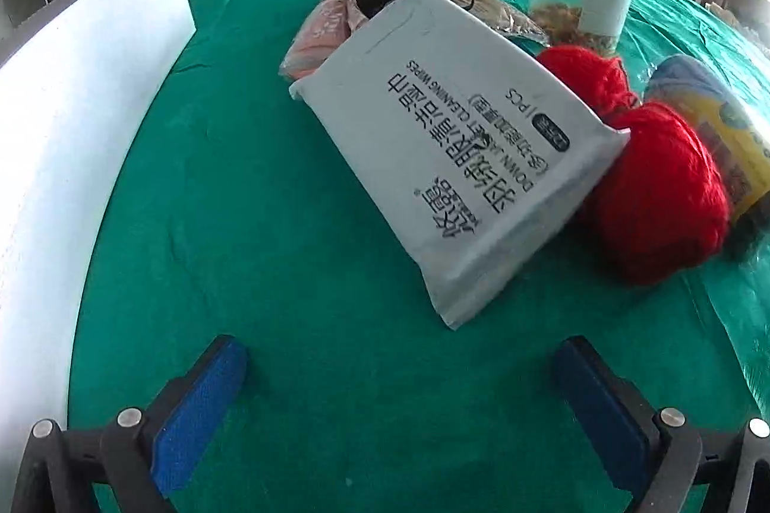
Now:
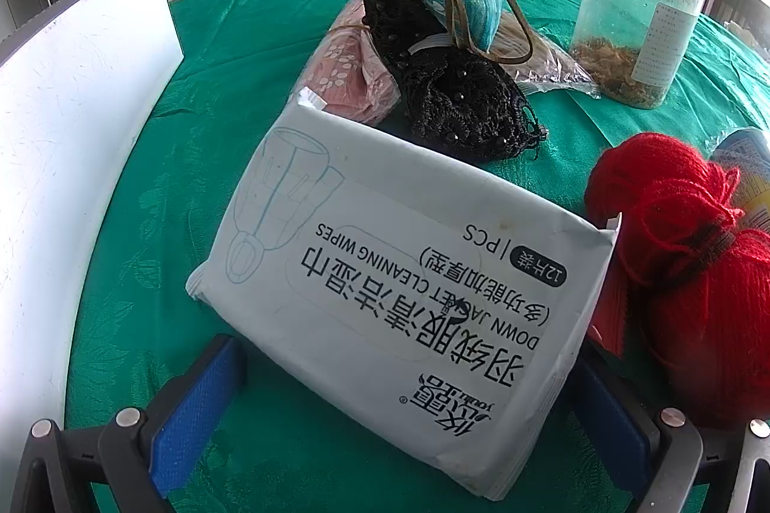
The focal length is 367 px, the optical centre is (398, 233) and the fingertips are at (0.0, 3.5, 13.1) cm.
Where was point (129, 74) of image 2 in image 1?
[149, 43]
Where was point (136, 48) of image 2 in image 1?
[155, 21]
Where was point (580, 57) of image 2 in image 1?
[536, 17]
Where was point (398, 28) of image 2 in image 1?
out of view
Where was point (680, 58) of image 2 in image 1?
[624, 11]
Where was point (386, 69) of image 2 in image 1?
[364, 16]
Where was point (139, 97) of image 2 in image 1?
[158, 62]
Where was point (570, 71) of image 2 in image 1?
[521, 24]
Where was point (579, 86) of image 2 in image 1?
[530, 36]
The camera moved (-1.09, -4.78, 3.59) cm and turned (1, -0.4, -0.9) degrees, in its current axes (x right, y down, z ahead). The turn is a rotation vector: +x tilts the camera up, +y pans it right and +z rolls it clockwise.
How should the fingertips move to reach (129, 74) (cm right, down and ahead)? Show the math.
In image 1: (149, 43)
Lens distortion: too large to triangulate
Depth ≈ 16.2 cm
Right of the camera ≈ -16.3 cm
Down from the camera ≈ -9.7 cm
Offset = (right, down, depth) − fingertips = (-16.3, -9.7, 16.2) − (0.0, 3.5, 13.1) = (-16.3, -13.2, 3.1) cm
If I closed now, would that point be between the fingertips? no
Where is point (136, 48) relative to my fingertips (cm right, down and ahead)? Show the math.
In image 1: (155, 21)
Lens distortion: too large to triangulate
Depth ≈ 16.5 cm
Right of the camera ≈ -16.5 cm
Down from the camera ≈ -11.7 cm
Offset = (right, down, depth) − fingertips = (-16.5, -11.7, 16.5) − (0.0, 3.5, 13.1) = (-16.5, -15.2, 3.4) cm
If I closed now, would that point be between the fingertips? no
